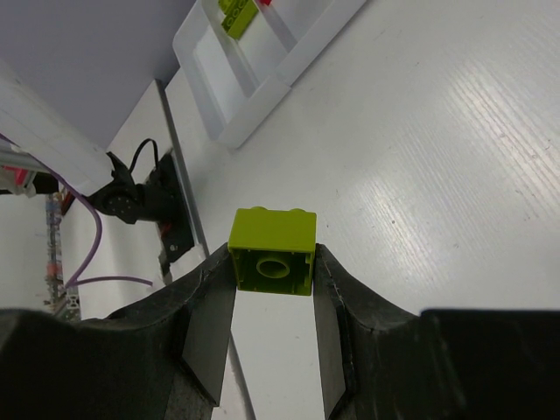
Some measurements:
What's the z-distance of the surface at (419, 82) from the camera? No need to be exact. about 35 cm
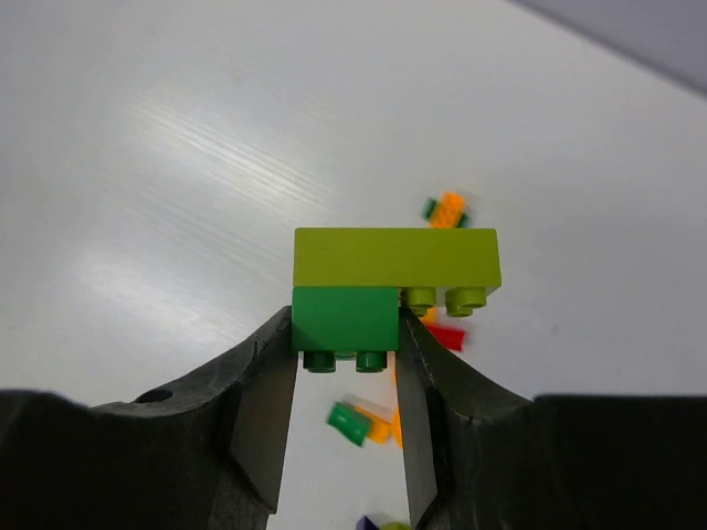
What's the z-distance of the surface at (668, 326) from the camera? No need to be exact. about 33 cm
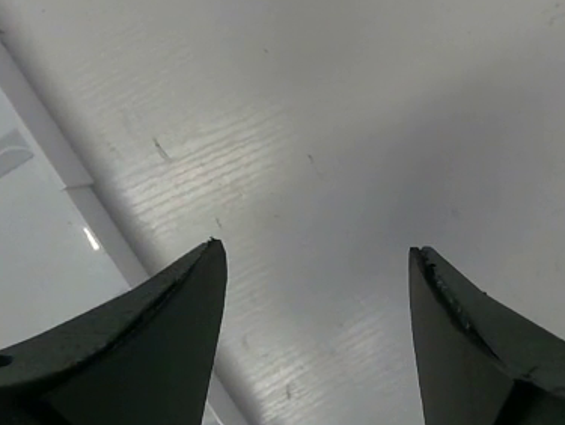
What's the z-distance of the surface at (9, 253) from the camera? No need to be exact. about 34 cm
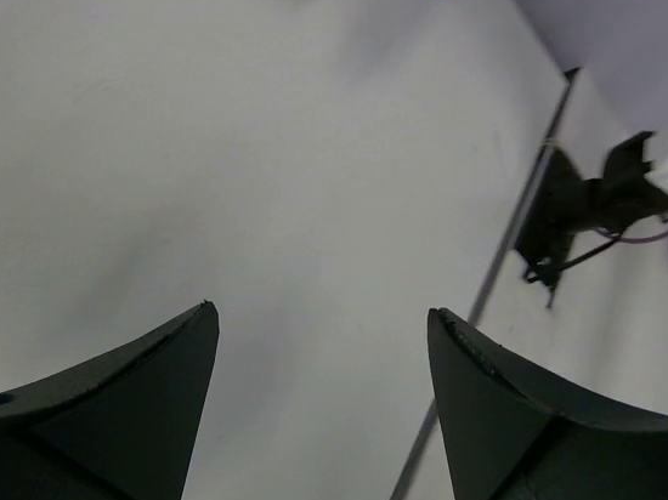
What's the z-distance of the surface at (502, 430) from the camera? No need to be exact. about 8 cm
